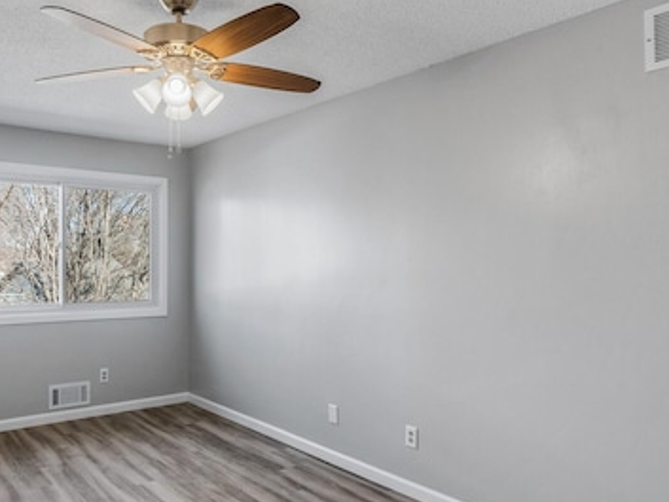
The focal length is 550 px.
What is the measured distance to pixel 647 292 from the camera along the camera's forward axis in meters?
2.47

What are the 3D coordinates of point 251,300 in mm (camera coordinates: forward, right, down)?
(4372, -687, 400)

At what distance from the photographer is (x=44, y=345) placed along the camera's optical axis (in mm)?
4104

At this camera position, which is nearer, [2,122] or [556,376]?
[556,376]

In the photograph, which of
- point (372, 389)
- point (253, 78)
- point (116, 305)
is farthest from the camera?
point (116, 305)

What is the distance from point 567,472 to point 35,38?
10.4 ft

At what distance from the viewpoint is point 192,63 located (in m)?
2.11

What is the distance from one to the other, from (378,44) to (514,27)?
606 mm

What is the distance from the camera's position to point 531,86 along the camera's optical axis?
9.26 feet

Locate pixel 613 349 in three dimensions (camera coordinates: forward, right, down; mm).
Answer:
(2549, 1133, 421)

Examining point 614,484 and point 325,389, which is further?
point 325,389

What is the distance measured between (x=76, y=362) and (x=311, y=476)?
2.23 metres

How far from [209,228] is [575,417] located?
3.24 m

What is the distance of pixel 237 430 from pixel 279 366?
0.66 m

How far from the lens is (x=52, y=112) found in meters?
3.68

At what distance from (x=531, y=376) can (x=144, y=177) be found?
3545mm

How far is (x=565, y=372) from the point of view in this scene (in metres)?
2.68

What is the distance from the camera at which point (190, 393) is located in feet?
16.4

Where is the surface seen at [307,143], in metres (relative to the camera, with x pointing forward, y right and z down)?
(3.93, -0.21, -0.75)

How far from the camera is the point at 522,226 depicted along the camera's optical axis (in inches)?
112

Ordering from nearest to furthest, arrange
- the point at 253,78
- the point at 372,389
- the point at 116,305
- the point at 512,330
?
the point at 253,78 < the point at 512,330 < the point at 372,389 < the point at 116,305

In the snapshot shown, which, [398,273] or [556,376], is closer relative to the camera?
[556,376]

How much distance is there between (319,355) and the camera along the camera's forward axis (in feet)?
12.4
